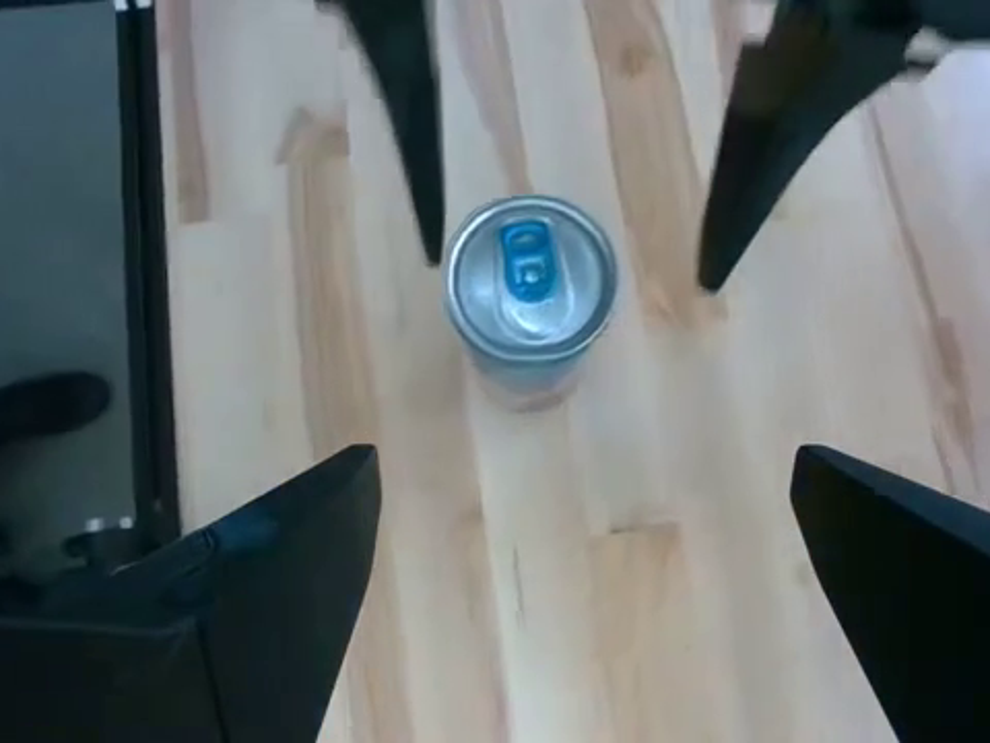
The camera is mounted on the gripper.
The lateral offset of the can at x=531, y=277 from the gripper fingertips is 14 millimeters left.
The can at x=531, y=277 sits 199 millimeters from the camera.
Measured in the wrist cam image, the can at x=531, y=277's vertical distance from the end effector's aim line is 11 millimeters up.
